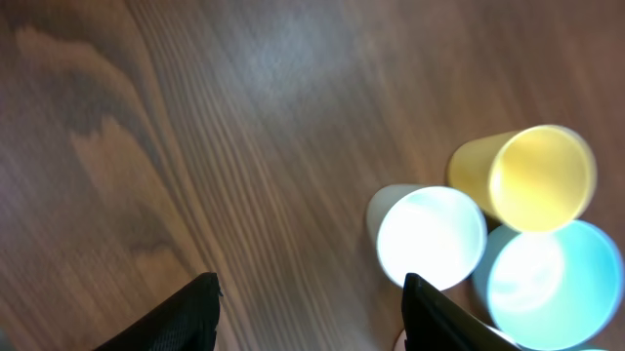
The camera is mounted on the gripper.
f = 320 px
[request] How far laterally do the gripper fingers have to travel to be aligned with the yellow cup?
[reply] For the yellow cup: 17.7 cm to the right.
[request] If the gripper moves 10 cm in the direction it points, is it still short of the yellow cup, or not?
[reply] Yes
